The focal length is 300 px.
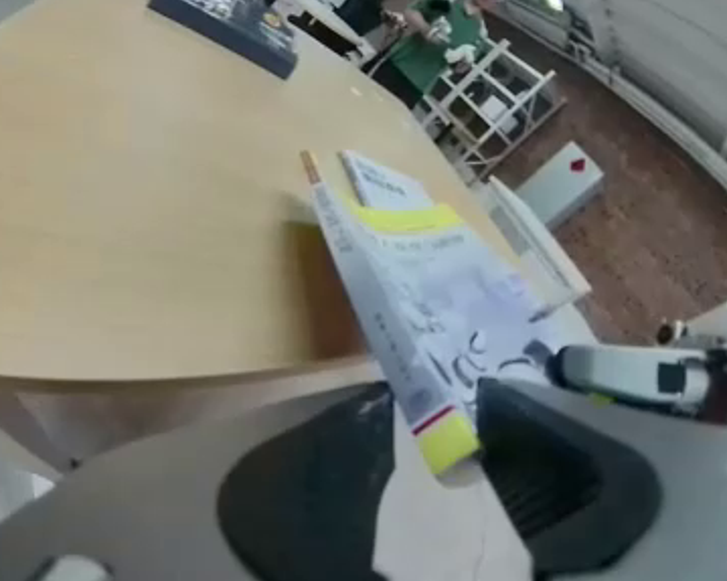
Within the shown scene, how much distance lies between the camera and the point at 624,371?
0.425ft

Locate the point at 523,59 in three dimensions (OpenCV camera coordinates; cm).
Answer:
(222.3, -332.5, 323.4)

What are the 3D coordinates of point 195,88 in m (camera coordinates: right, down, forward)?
(-0.195, -0.210, 0.280)

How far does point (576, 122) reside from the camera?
2804 millimetres

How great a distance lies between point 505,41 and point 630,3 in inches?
70.60

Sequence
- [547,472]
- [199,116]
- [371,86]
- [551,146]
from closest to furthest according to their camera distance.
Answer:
[547,472], [199,116], [371,86], [551,146]

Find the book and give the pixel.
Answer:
(420,296)

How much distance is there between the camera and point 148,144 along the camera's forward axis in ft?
0.68

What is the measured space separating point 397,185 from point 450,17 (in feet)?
5.66

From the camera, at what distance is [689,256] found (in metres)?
2.02

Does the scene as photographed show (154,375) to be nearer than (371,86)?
Yes

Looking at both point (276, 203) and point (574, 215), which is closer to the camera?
point (276, 203)

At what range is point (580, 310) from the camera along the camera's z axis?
2.88m

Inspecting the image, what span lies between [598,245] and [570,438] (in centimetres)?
368.3

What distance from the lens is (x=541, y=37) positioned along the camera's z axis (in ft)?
9.64

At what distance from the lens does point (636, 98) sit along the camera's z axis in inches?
80.15

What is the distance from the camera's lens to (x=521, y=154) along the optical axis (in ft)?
10.97

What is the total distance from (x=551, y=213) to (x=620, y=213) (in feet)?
3.04
